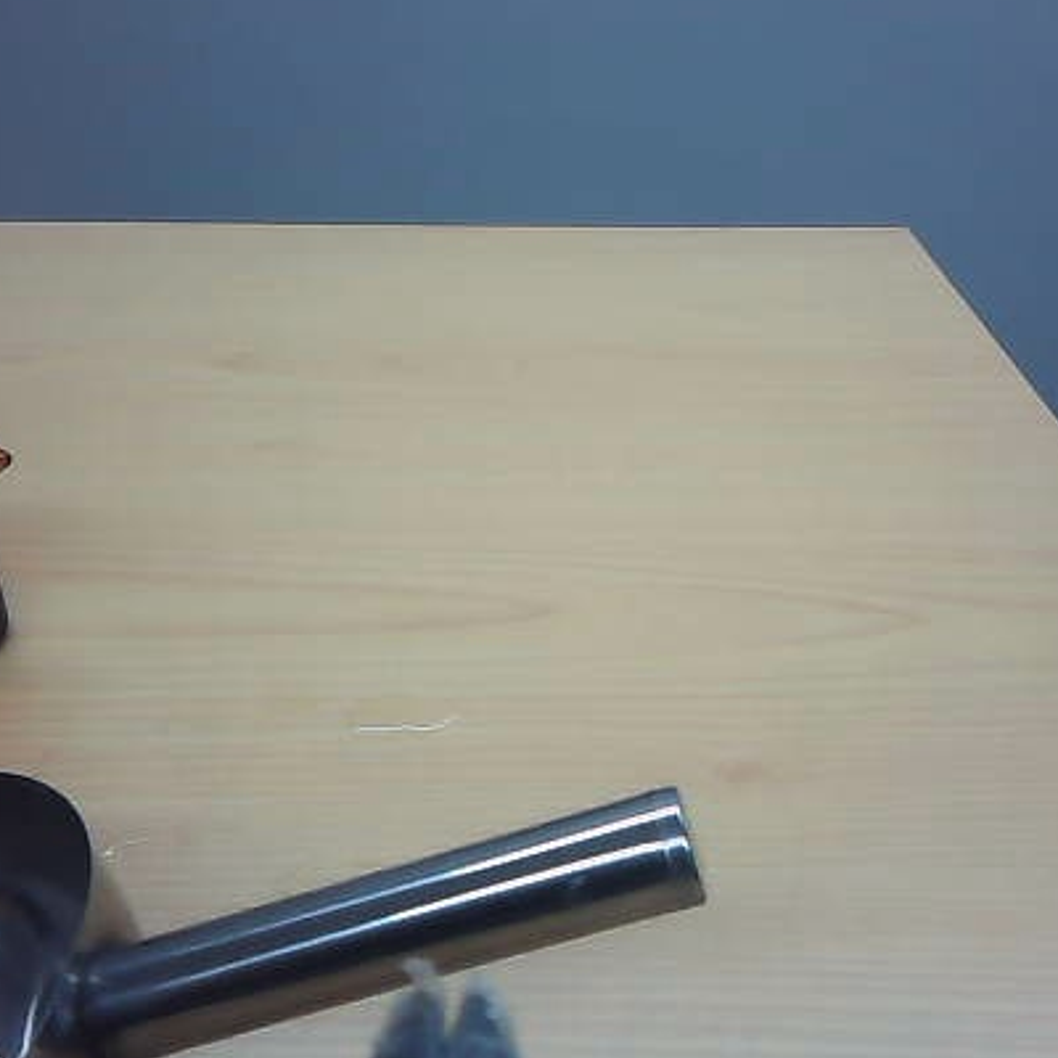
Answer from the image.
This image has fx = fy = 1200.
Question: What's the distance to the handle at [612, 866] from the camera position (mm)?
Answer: Approximately 181 millimeters

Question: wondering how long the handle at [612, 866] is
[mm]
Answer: Approximately 99 millimeters

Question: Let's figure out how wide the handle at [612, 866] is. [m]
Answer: Approximately 0.017 meters

